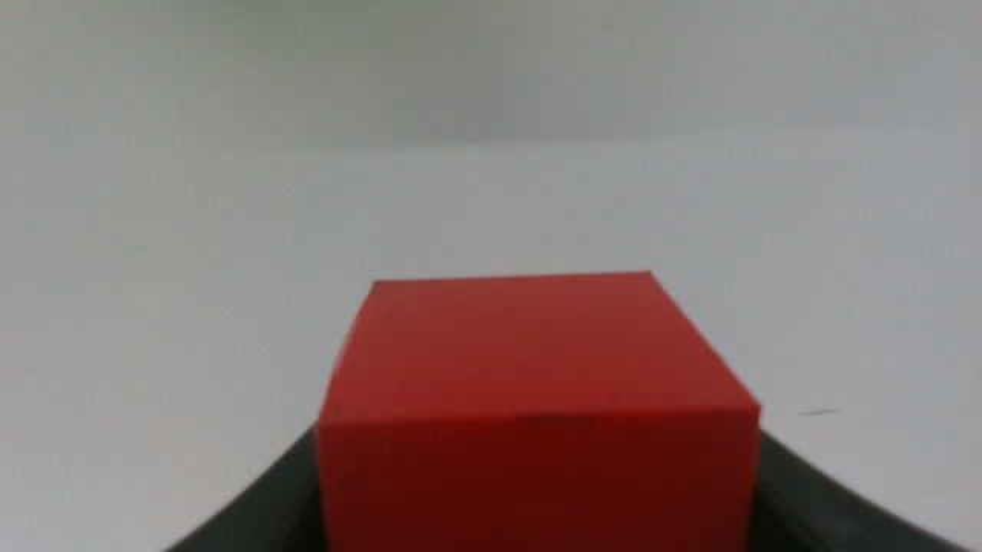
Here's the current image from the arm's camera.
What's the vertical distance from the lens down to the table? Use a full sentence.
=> The camera is 191 mm above the table.
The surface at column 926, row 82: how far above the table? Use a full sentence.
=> The surface at column 926, row 82 is 0 mm above the table.
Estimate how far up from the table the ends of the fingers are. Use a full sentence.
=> The fingertips are 82 mm off the table.
